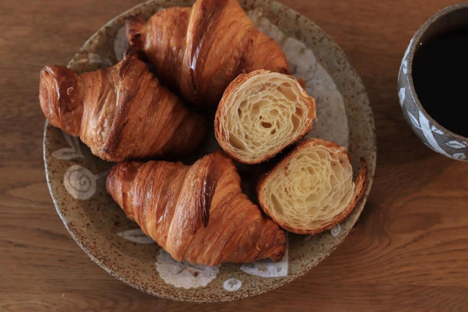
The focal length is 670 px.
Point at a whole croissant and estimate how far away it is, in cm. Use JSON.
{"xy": [195, 210], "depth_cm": 44.3}
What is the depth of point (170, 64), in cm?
47.5
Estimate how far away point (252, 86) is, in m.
0.445
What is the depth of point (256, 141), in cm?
45.5
